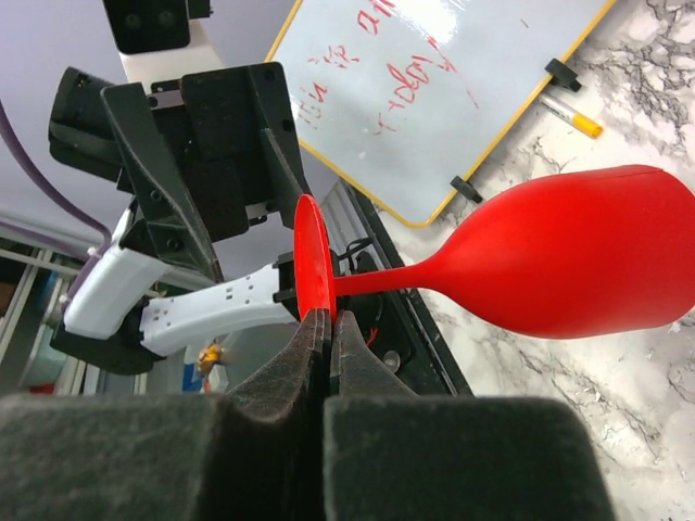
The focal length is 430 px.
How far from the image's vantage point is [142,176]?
0.234m

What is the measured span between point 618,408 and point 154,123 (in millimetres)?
377

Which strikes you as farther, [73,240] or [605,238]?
[73,240]

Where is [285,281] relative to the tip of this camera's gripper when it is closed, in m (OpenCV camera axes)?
(-0.071, 0.002, 0.350)

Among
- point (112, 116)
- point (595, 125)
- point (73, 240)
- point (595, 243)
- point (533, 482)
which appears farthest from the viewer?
point (73, 240)

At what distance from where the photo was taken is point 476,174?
51.8cm

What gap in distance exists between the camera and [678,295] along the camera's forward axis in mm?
178

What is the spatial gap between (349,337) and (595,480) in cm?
8.5

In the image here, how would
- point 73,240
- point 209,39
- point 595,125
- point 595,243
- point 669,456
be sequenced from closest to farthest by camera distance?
1. point 595,243
2. point 209,39
3. point 669,456
4. point 595,125
5. point 73,240

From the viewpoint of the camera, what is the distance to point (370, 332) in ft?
1.854

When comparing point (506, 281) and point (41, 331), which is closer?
point (506, 281)

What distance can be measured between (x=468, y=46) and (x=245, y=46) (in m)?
0.325

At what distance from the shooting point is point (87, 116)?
0.294m

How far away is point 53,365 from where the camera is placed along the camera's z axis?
223.1cm

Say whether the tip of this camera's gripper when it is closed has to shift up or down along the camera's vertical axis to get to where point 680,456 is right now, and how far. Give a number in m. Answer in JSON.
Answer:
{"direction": "down", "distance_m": 0.112}

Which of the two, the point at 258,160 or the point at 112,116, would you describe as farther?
the point at 258,160

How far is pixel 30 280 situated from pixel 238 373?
214.8 cm

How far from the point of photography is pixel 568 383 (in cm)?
36.0

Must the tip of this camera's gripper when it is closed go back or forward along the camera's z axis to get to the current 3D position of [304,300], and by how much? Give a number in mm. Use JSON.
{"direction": "forward", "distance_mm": 38}

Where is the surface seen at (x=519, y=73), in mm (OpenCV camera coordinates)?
(179, -202, 449)

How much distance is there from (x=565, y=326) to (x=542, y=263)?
3.2 cm

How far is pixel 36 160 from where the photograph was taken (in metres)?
0.625

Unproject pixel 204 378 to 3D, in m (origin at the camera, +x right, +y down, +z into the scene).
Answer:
(-0.334, 0.262, 0.968)

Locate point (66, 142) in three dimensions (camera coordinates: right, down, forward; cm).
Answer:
(-20.5, -8.7, 30.3)

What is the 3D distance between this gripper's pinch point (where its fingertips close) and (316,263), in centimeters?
2.6

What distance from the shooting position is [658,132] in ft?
1.191

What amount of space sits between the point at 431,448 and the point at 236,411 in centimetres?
1.8
